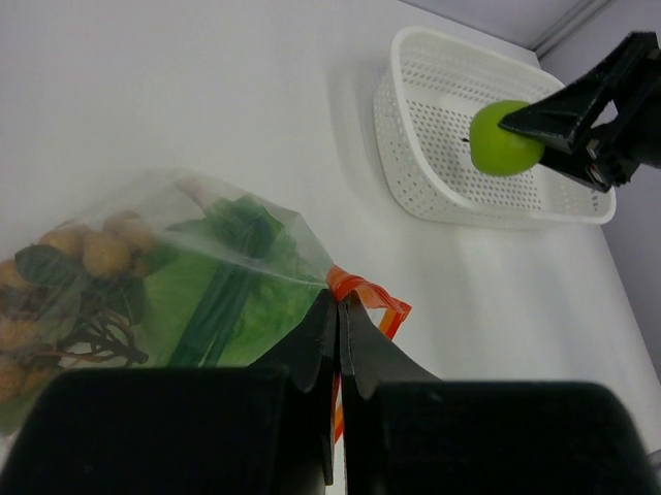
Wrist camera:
- larger camera distance the surface at (470, 88) or the surface at (210, 161): the surface at (470, 88)
- the surface at (170, 204) distance to camera: 352 millimetres
- camera depth of the surface at (435, 240): 478 millimetres
